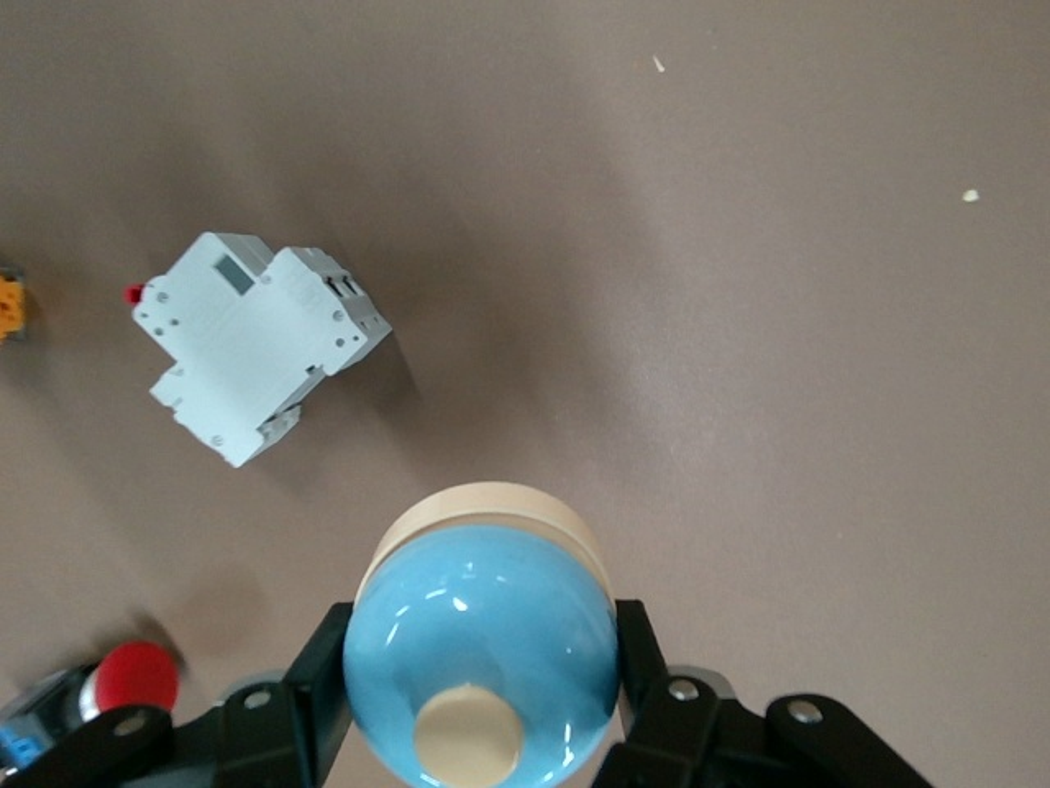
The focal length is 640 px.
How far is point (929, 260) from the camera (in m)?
0.243
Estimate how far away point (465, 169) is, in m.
0.244
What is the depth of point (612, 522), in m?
0.271
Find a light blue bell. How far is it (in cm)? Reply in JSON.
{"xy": [483, 632], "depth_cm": 11.7}
